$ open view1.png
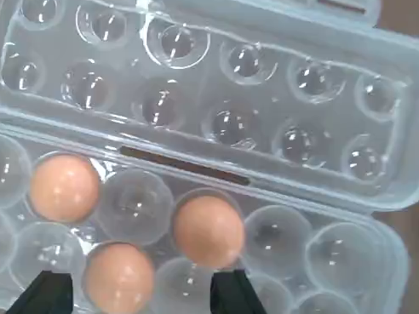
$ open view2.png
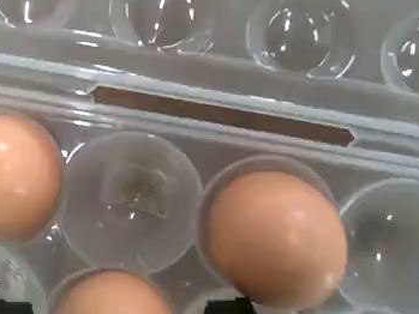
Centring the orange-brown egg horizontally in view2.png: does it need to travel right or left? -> left
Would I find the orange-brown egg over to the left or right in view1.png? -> left
